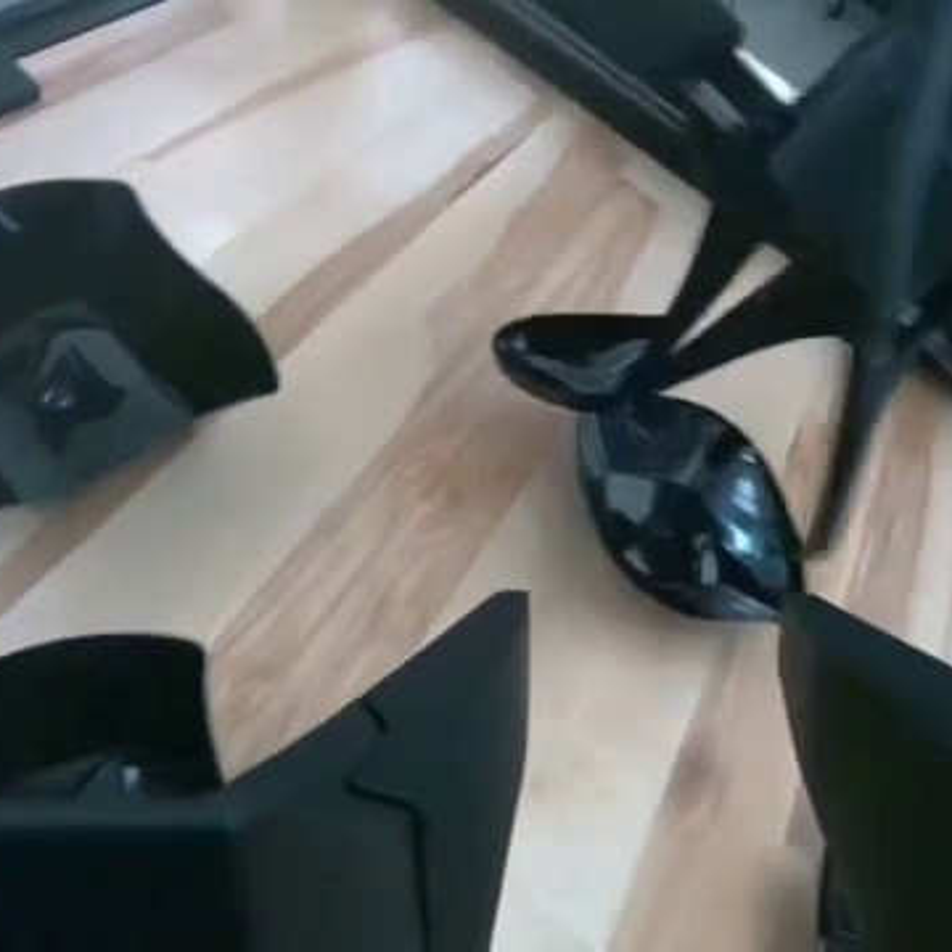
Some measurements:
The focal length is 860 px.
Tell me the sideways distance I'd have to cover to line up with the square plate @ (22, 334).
16.9 cm to the left
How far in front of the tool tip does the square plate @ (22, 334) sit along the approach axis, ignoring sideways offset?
14.8 cm
